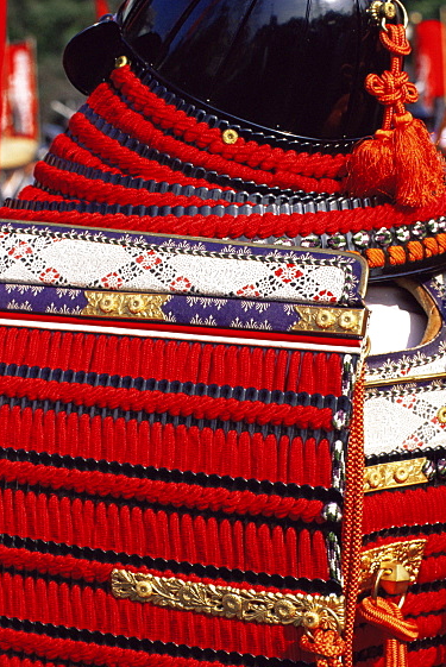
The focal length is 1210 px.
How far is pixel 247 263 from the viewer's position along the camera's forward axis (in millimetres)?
1385

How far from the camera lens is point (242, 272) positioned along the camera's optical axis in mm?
1378

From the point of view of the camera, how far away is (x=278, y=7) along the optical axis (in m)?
1.56

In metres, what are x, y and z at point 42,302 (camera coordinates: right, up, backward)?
(-0.21, 0.04, -1.42)

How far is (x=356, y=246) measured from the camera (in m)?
1.53

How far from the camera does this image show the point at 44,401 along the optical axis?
1395 mm

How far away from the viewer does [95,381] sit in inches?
54.5

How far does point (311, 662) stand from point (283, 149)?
0.66 m

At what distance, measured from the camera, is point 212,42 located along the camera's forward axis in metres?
1.58

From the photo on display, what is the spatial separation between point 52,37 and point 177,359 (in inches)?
1249

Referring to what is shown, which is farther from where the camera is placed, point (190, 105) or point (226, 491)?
point (190, 105)

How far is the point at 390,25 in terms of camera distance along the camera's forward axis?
1600mm

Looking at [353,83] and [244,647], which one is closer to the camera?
[244,647]

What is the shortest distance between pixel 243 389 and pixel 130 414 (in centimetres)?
13

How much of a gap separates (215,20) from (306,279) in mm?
425

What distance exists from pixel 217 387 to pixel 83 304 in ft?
0.62

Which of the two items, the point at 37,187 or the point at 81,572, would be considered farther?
the point at 37,187

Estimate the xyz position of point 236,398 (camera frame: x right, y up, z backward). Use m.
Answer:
(0.01, -0.07, -1.34)

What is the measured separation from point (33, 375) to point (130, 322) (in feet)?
0.43

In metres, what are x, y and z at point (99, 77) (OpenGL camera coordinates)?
(-0.18, 0.38, -1.79)

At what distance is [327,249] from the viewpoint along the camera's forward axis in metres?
1.44
